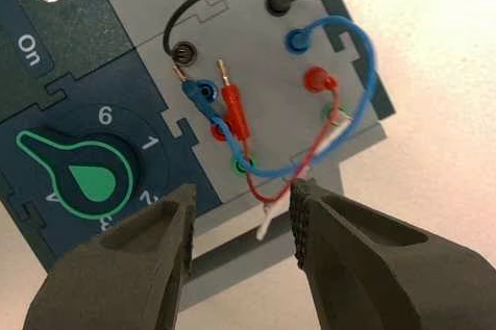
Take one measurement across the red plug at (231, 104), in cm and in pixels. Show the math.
Real span ≈ 4.4 cm
Opposite edges: (220, 59), (241, 140)
Span in the image = √((241 - 220)² + (140 - 59)²) = 84 px
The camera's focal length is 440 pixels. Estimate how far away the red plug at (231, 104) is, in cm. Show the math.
Depth = focal length × real span / span in the image = 440 × 4.4 / 84 = 23.0 cm
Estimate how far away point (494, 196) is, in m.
0.339
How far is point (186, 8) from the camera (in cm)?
23.3
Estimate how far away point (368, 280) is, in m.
0.085
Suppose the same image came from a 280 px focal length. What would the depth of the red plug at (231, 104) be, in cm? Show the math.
Depth = focal length × real span / span in the image = 280 × 4.4 / 84 = 14.7 cm
